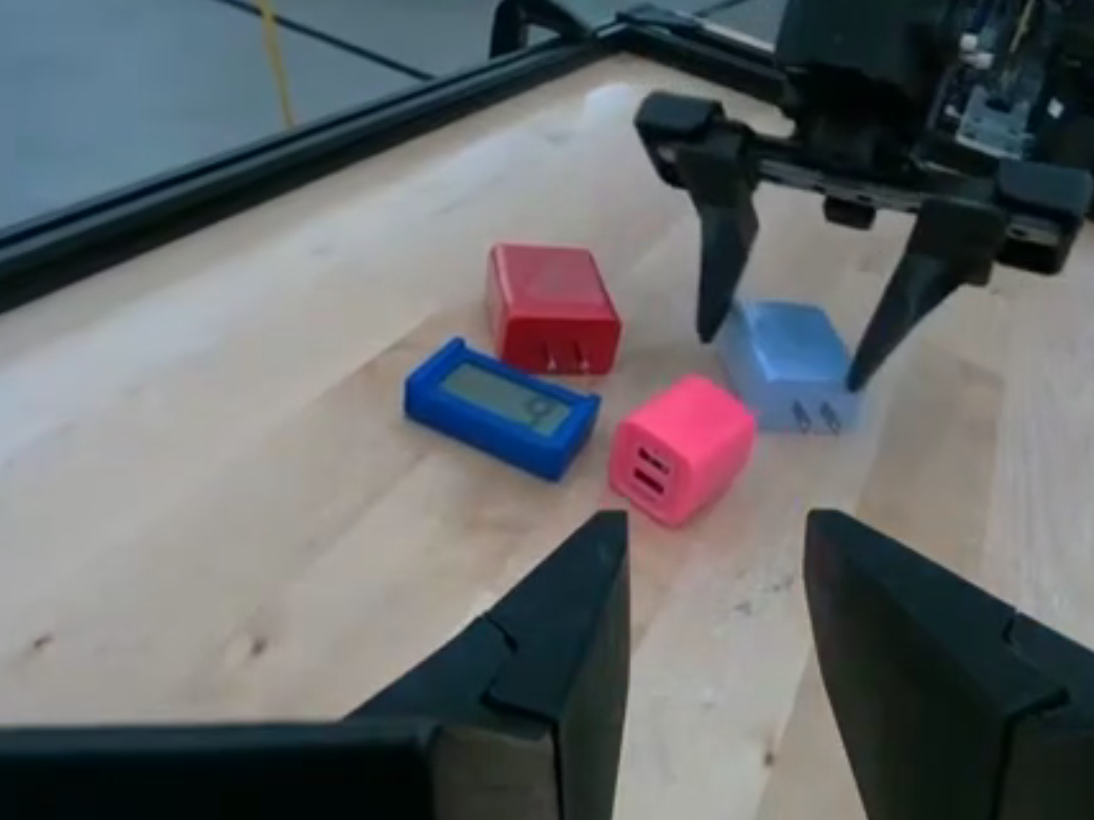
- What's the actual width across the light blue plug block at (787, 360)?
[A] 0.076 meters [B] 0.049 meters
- [B] 0.049 meters
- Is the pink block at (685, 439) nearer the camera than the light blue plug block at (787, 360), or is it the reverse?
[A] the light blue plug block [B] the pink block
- [B] the pink block
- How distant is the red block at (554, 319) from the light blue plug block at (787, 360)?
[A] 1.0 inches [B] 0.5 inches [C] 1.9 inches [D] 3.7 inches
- [D] 3.7 inches
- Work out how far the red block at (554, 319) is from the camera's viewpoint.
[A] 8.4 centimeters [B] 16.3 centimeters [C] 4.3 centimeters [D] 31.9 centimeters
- [D] 31.9 centimeters
